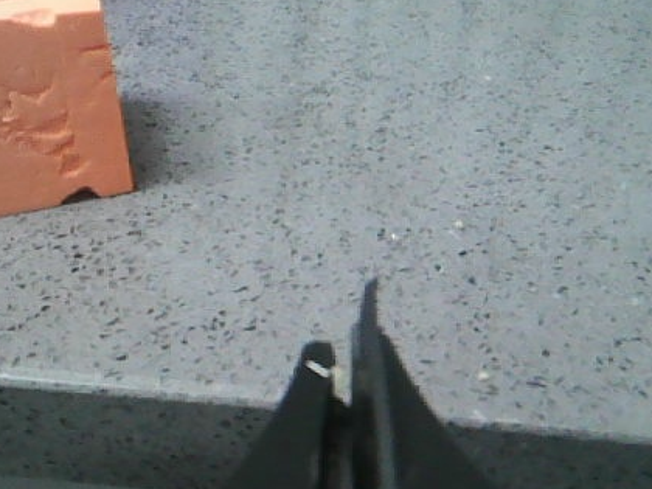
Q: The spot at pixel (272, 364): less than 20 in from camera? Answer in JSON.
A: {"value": true}
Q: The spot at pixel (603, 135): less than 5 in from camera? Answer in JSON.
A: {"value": false}
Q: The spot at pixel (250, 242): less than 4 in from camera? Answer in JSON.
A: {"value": false}
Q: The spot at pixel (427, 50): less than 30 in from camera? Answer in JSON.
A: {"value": true}
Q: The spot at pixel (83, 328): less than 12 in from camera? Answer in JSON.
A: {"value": true}
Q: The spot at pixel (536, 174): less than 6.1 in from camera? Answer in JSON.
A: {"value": false}
